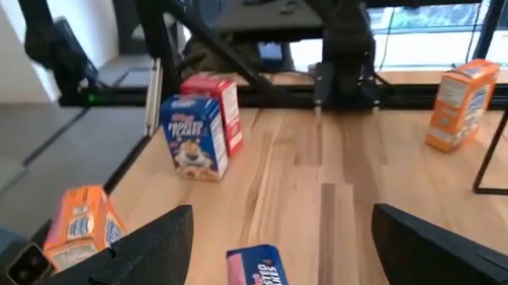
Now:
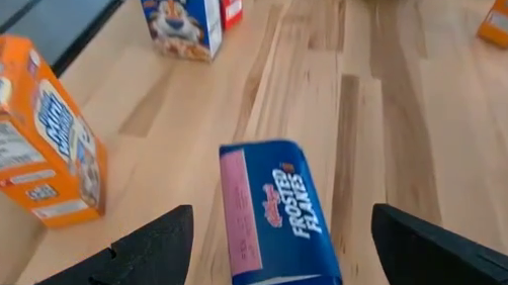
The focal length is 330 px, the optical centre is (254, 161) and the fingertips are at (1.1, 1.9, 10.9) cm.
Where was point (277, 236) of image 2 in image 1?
out of view
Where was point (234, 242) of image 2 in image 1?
out of view
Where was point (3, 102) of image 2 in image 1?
[90, 231]
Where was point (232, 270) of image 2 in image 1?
out of view
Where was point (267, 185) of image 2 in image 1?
[255, 274]
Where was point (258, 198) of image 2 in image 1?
[250, 282]
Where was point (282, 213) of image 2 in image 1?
out of view
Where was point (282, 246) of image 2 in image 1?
out of view
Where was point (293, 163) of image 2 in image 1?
[271, 259]
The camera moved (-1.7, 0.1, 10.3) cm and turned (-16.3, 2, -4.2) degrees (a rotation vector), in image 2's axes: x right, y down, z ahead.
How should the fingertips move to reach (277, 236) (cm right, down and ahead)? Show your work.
Match in image 1: out of view, so can't triangulate
Estimated depth ~ 12.4 cm
Right of the camera = (x - centre x) * depth / focal length = (277 - 254) * 12.4 / 330 = 0.9 cm
Down from the camera = (y - centre y) * depth / focal length = (236 - 161) * 12.4 / 330 = 2.8 cm
From the fingertips = (right, down, depth) - fingertips = (0.9, 2.8, 12.4) - (1.1, 1.9, 10.9) = (-0.2, 0.9, 1.5) cm
Between the fingers? maybe
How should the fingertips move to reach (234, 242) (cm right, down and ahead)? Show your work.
Match in image 1: out of view, so can't triangulate
Estimated depth ~ 12.6 cm
Right of the camera = (x - centre x) * depth / focal length = (234 - 254) * 12.6 / 330 = -0.8 cm
Down from the camera = (y - centre y) * depth / focal length = (242 - 161) * 12.6 / 330 = 3.1 cm
From the fingertips = (right, down, depth) - fingertips = (-0.8, 3.1, 12.6) - (1.1, 1.9, 10.9) = (-1.9, 1.2, 1.7) cm
Between the fingers? maybe
